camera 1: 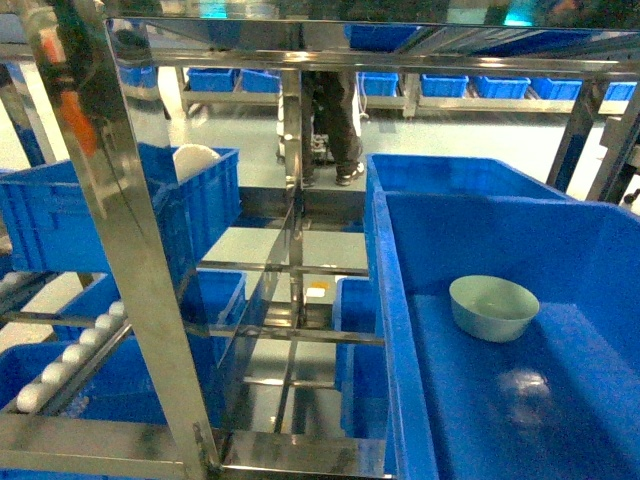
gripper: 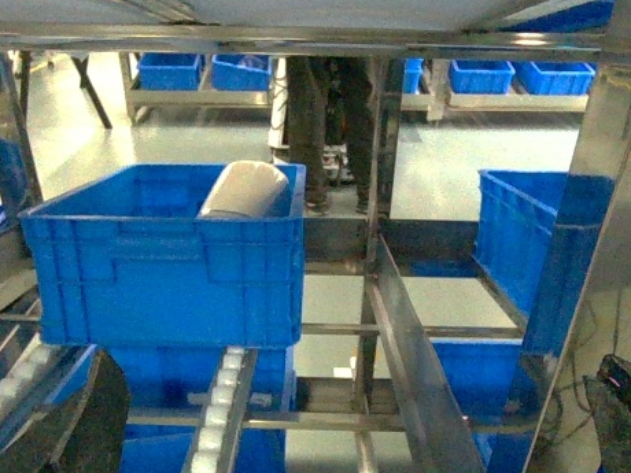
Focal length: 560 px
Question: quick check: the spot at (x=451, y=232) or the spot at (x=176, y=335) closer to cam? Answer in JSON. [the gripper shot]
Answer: {"value": "spot at (x=176, y=335)"}

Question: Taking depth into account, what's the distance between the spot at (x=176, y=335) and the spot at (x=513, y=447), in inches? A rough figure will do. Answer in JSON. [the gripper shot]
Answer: {"value_in": 18}

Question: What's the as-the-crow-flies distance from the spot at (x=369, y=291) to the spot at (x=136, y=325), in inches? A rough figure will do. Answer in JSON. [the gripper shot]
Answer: {"value_in": 17}

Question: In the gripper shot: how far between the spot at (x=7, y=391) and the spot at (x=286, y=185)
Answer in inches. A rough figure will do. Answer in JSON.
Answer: {"value_in": 20}

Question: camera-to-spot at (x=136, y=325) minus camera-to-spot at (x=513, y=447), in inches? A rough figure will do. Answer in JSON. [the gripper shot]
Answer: {"value_in": 14}

